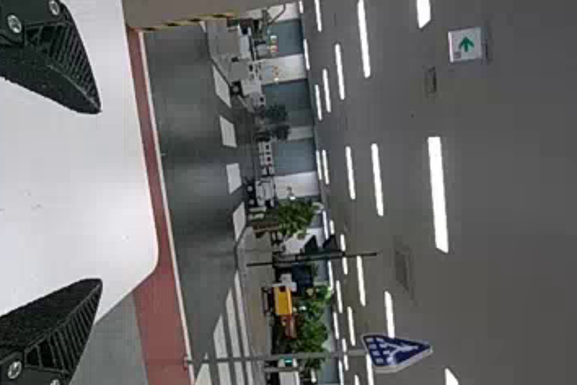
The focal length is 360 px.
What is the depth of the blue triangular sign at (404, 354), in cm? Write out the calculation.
True size ≈ 45.6 cm
Edges: (369, 354), (431, 354)
Apparent size = 431 − 369 = 62 px
Distance from the camera = focal length × true size ÷ apparent size = 360 × 45.6 ÷ 62 = 264.8 cm
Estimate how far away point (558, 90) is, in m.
2.09
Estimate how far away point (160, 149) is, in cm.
331.4
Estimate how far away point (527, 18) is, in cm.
227.2
